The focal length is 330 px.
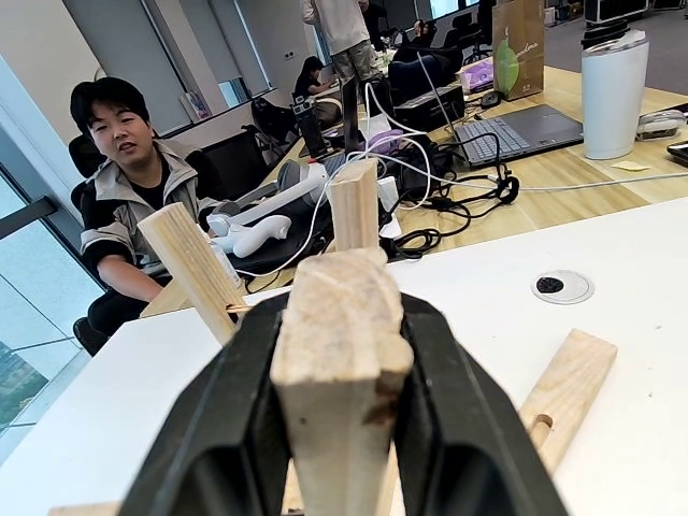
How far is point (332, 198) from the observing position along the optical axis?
183 millimetres

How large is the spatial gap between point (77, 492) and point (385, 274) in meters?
0.474

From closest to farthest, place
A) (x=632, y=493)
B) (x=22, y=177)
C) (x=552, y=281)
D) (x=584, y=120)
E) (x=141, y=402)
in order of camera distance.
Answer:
1. (x=632, y=493)
2. (x=552, y=281)
3. (x=141, y=402)
4. (x=584, y=120)
5. (x=22, y=177)

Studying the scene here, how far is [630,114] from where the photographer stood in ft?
1.720

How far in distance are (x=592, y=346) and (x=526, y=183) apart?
0.415 metres

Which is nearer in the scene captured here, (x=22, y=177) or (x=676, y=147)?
(x=676, y=147)

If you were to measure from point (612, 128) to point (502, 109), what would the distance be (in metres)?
0.578

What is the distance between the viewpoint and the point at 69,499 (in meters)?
0.353

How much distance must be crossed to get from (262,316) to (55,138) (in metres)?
1.767

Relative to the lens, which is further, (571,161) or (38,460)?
(571,161)

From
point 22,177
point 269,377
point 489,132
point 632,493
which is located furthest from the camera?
point 22,177

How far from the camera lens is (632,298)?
0.323 metres

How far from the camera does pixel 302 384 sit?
0.062 metres

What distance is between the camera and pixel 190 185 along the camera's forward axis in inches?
43.07

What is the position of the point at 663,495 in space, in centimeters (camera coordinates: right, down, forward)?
(20.1, 13.7, 19.8)

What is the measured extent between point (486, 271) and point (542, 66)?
3.256 feet

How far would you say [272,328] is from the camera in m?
0.072

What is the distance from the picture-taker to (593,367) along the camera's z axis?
0.261 m

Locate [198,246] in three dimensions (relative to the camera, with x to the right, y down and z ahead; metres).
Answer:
(-0.123, -0.026, 0.277)

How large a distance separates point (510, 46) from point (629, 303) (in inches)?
41.28

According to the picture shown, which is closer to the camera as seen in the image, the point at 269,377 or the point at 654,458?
the point at 269,377

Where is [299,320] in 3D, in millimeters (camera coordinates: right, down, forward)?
(-10, 10, 72)

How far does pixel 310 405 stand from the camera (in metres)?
0.065
